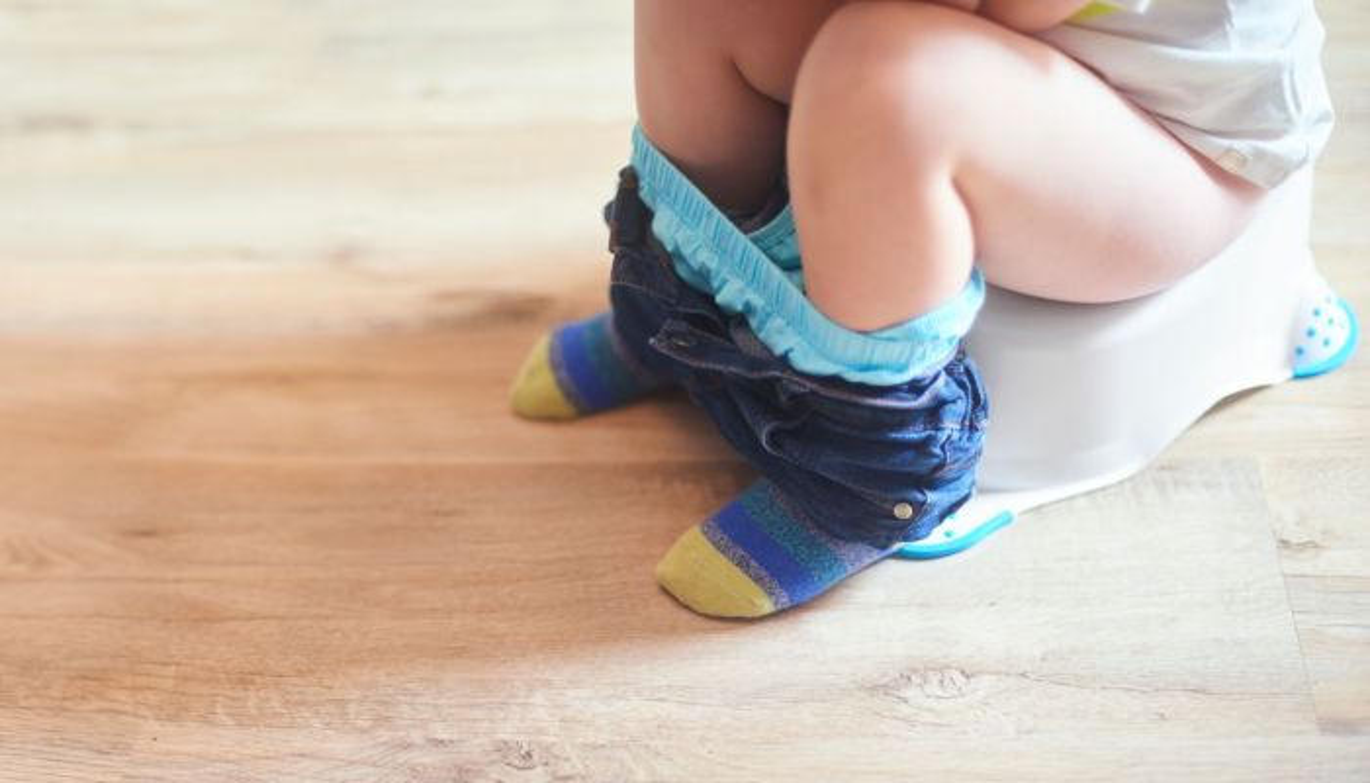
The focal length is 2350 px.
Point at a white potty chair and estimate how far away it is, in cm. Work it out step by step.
Position in the image: (1140, 368)
Opposite edges: (901, 552), (1312, 267)
Size in pixels = √((1312 − 901)² + (552 − 267)²) = 500 px
Real size ≈ 23.1 cm
Depth = focal length × real size / size in pixels = 2350 × 23.1 / 500 = 108.6 cm
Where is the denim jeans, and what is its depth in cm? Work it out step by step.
Position in the image: (793, 410)
Opposite edges: (613, 276), (961, 504)
Size in pixels = √((961 − 613)² + (504 − 276)²) = 416 px
Real size ≈ 18.4 cm
Depth = focal length × real size / size in pixels = 2350 × 18.4 / 416 = 103.9 cm
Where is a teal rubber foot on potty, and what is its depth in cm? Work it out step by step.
Position in the image: (956, 535)
Opposite edges: (897, 556), (1014, 515)
Size in pixels = √((1014 − 897)² + (556 − 515)²) = 124 px
Real size ≈ 5.8 cm
Depth = focal length × real size / size in pixels = 2350 × 5.8 / 124 = 109.9 cm
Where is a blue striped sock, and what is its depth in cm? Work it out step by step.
Position in the image: (758, 558)
Opposite edges: (656, 570), (893, 549)
Size in pixels = √((893 − 656)² + (570 − 549)²) = 238 px
Real size ≈ 10.9 cm
Depth = focal length × real size / size in pixels = 2350 × 10.9 / 238 = 107.6 cm
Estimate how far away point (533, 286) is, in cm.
124.4
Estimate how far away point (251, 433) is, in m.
1.187
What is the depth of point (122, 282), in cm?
127.6
